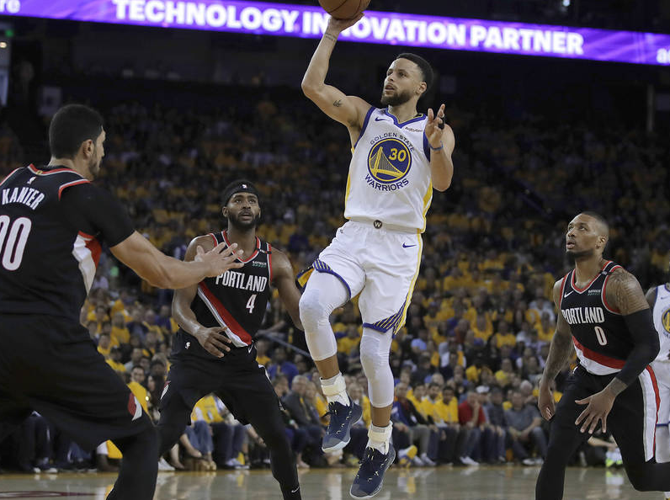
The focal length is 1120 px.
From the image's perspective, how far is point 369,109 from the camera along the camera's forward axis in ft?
23.6

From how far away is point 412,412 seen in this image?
17.4 m

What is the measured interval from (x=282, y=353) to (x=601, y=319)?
1139 cm

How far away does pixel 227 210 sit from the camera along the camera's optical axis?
7.56 meters

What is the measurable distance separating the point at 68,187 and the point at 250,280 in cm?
266

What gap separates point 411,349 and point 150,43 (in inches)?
620

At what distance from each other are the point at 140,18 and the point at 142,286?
788 centimetres

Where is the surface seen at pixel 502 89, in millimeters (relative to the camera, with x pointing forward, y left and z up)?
(35131, -5185, 4976)

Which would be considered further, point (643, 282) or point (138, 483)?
point (643, 282)

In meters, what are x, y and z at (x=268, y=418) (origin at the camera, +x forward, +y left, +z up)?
(7.29, 0.44, -1.10)

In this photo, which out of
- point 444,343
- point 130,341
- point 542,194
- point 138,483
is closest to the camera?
point 138,483

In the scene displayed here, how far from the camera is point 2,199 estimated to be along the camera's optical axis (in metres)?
5.09

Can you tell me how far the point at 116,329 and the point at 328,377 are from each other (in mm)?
10768

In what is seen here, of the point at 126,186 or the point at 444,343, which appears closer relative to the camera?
the point at 444,343

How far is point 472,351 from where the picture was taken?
20614mm

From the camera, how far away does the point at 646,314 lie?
23.6 feet

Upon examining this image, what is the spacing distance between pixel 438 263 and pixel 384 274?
18.1 m

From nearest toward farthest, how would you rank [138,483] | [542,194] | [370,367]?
[138,483], [370,367], [542,194]

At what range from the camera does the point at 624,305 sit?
720 centimetres

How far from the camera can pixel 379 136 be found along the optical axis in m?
7.04

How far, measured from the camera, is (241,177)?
27383 mm

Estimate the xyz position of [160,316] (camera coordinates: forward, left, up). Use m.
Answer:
(19.01, 2.98, -1.14)

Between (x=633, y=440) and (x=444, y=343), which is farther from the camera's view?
(x=444, y=343)
